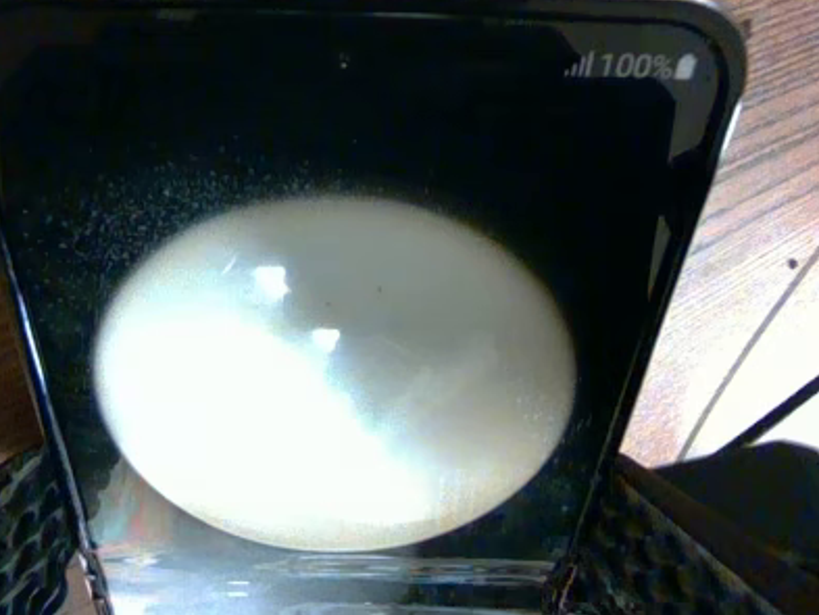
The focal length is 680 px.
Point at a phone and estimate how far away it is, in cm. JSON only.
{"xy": [342, 180], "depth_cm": 6.6}
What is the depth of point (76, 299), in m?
0.073
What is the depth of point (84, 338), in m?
0.076
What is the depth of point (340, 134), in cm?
6.4
